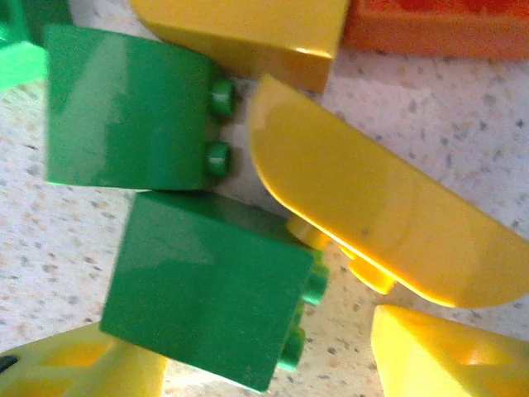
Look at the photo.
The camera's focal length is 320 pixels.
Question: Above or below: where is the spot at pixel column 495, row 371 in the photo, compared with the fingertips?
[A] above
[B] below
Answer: [B]

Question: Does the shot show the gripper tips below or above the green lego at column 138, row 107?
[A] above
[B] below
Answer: [B]

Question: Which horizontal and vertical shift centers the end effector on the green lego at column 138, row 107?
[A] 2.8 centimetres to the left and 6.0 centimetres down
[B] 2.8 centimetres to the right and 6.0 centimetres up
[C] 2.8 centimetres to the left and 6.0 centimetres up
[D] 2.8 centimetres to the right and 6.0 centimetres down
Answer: [C]

